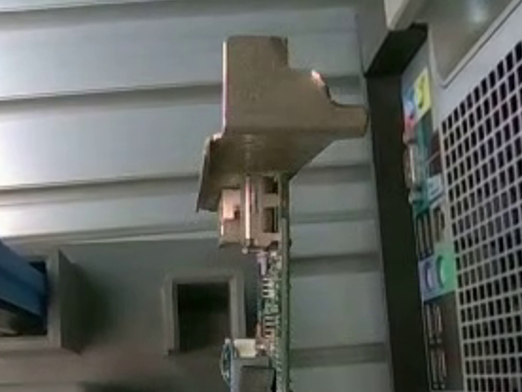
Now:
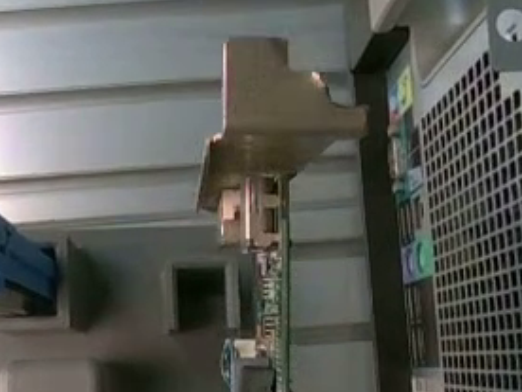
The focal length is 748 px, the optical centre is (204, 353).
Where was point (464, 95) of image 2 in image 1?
[492, 93]
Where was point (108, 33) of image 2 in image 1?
[105, 35]
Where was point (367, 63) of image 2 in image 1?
[381, 65]
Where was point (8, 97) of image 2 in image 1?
[1, 103]
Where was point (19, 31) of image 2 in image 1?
[13, 33]
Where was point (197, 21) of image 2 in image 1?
[199, 23]
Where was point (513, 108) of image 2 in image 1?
out of view
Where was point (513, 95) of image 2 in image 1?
out of view
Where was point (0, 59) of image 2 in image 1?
out of view
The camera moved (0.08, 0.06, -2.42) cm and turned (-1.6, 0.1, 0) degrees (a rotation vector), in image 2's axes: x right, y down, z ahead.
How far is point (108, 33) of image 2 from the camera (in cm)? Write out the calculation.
Same point in image 1: (105, 35)
Lens distortion: small
Without the rotation = (105, 35) rotated by (1.6, -0.1, 0) degrees = (102, 10)
Shift in y = 10 - 33 = -23 px
Pixels from centre = 10 - 353 = -343 px
Depth = (focal length × move down - pixels from centre × move ahead) / shift = (748 × 0.06 - (-343) × (-2.42)) / (-23) = (44.88 - 830.06) / (-23) = -785.18 / (-23) = 34.1 cm
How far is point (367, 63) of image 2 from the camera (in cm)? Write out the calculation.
Same point in image 1: (381, 65)
Lens distortion: small
Without the rotation = (381, 65) rotated by (1.6, -0.1, 0) degrees = (382, 41)
Shift in y = 41 - 63 = -22 px
Pixels from centre = 41 - 353 = -312 px
Depth = (focal length × move down - pixels from centre × move ahead) / shift = (748 × 0.06 - (-312) × (-2.42)) / (-22) = (44.88 - 755.04) / (-22) = -710.16 / (-22) = 32.3 cm
